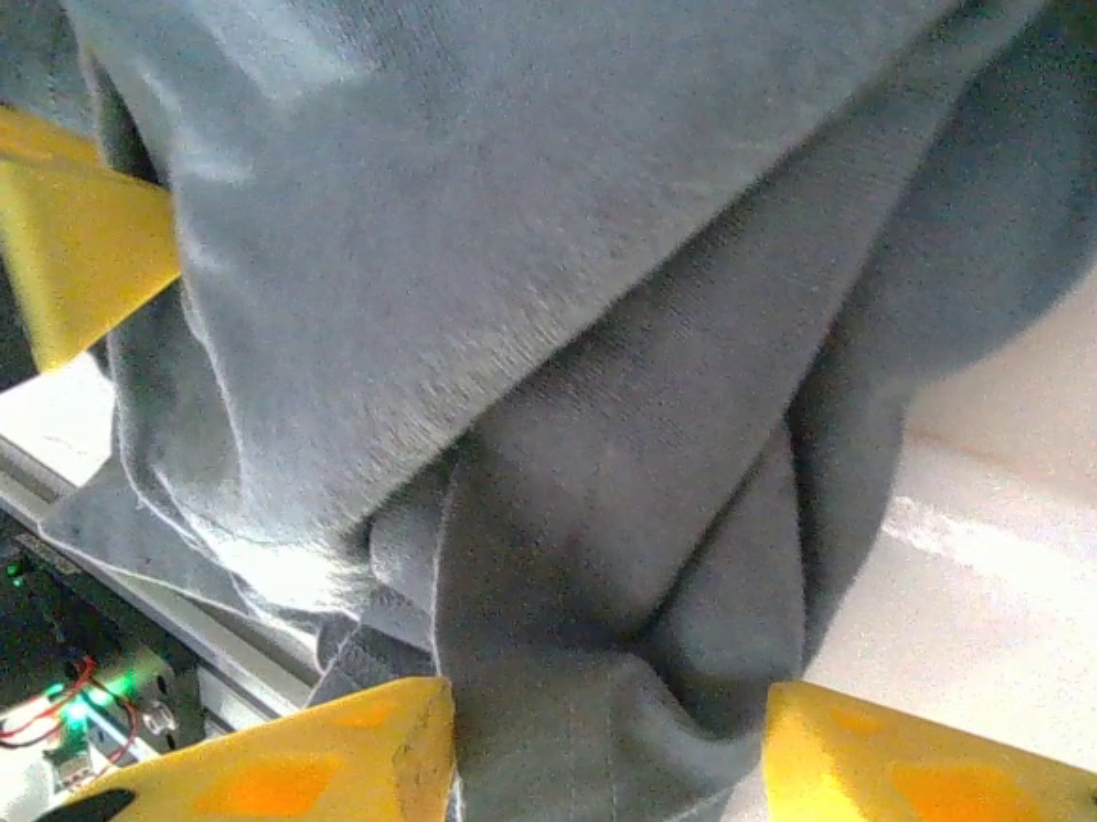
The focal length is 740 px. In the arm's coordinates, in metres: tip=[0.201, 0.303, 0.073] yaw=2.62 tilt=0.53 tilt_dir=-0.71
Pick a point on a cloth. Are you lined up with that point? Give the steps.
Cloth: at (546, 337)
Spot straight below the gripper: (685, 624)
Gap right in the image ≈ -0.014 m
Gap up in the image ≈ 0.045 m
Image right, in the arm's axes = (cos(yaw), sin(yaw)) = (cos(2.62), sin(2.62)) = (-0.867, 0.498)
Image up, in the arm's axes = (-sin(yaw), cos(yaw)) = (-0.498, -0.867)
Move = gap right × image right + gap up × image up = -0.014 × (-0.867, 0.498) + 0.045 × (-0.498, -0.867) = (-0.010, -0.046) m
Target = tip + move = (0.201, 0.303) + (-0.010, -0.046) = (0.191, 0.257) m
Length of the move = √((-0.010)² + (-0.046)²) = 0.047 m
Lined up (within 0.02 m)? 0.047 ≥ 0.02, so no
